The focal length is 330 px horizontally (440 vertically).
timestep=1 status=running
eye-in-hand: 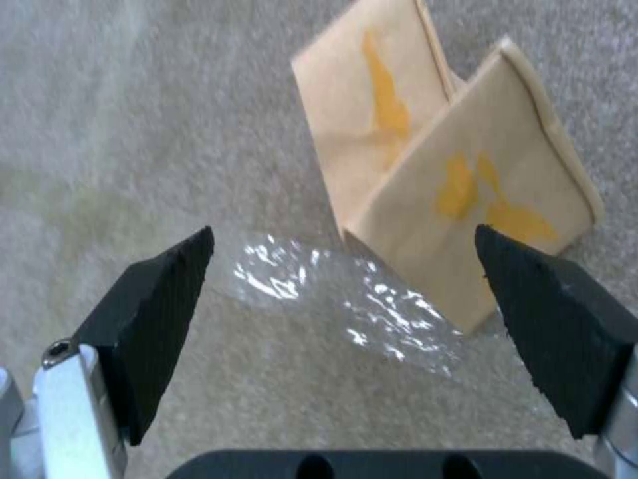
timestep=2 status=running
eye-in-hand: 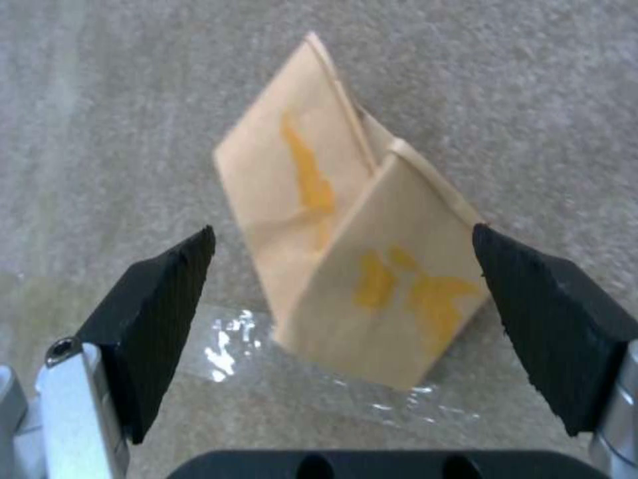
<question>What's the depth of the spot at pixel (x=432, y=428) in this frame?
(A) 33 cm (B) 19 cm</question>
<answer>B</answer>
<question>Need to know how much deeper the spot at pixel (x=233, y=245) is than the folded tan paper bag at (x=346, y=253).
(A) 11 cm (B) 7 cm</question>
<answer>A</answer>
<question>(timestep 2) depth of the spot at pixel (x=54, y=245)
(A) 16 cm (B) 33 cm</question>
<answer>B</answer>
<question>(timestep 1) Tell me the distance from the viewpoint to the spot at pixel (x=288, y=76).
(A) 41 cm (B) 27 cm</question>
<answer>B</answer>
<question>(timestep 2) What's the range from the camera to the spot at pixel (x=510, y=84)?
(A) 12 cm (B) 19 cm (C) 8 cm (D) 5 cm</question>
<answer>B</answer>
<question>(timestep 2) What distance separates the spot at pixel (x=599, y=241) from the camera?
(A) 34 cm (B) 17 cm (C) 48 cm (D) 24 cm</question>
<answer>B</answer>
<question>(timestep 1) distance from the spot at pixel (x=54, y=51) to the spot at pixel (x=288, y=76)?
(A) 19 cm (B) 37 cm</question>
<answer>B</answer>
